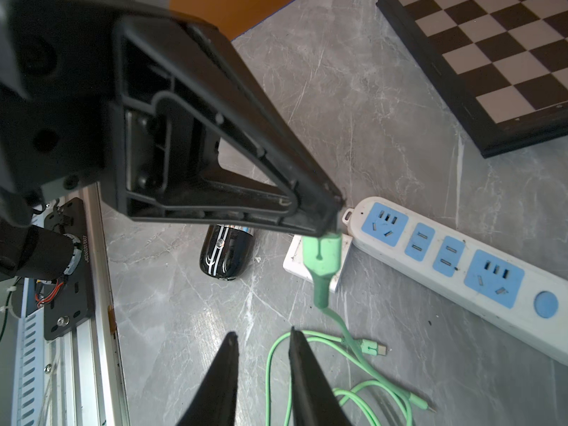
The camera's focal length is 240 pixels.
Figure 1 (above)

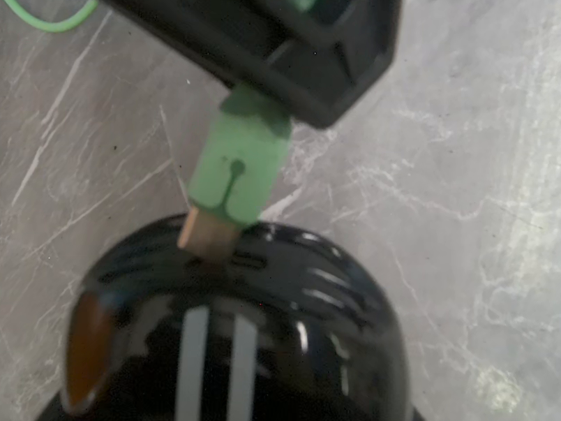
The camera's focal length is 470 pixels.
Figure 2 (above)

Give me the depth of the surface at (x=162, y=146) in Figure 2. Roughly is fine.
~182 mm
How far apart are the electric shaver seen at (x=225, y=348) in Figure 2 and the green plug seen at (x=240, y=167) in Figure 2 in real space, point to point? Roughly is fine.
~22 mm
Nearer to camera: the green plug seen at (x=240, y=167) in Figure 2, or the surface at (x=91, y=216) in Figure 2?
the green plug seen at (x=240, y=167) in Figure 2
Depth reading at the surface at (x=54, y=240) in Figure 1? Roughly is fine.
~297 mm
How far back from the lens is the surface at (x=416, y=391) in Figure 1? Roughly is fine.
~218 mm
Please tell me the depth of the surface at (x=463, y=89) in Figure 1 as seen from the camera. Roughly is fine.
~280 mm
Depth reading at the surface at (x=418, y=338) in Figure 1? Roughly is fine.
~232 mm
